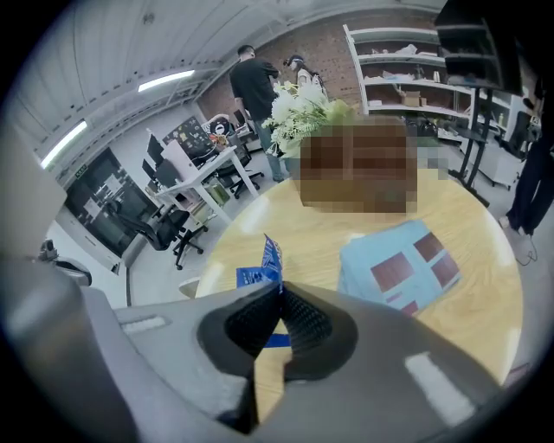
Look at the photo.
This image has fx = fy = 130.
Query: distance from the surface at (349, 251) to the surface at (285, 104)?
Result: around 29.4 cm
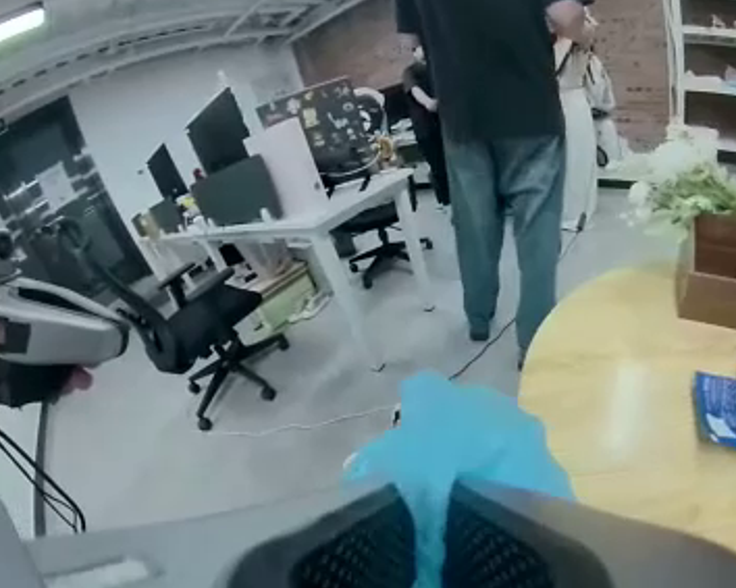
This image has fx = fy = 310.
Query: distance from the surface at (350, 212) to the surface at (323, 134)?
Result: around 31.5 cm
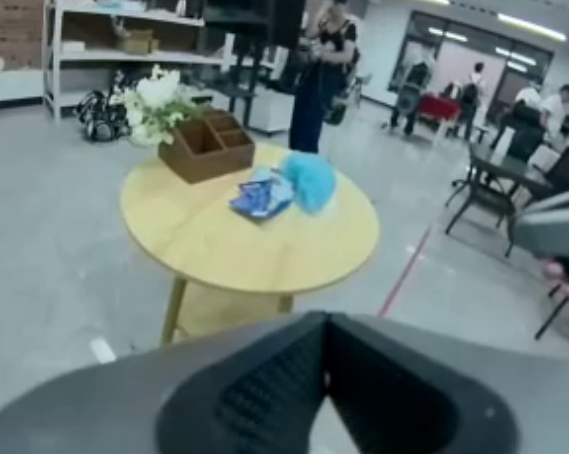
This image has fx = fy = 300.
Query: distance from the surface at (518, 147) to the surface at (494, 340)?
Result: around 201.1 cm
